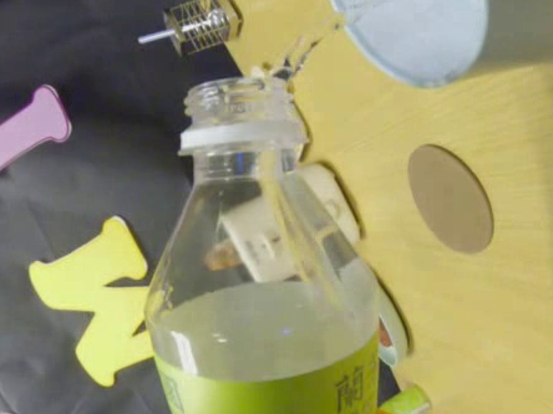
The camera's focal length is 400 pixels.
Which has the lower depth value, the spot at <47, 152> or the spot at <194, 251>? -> the spot at <194, 251>
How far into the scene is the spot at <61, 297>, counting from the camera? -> 74.9 centimetres
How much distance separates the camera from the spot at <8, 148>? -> 73.0 centimetres
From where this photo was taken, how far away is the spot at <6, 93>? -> 72.4 centimetres
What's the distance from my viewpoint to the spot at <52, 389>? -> 74.8 centimetres
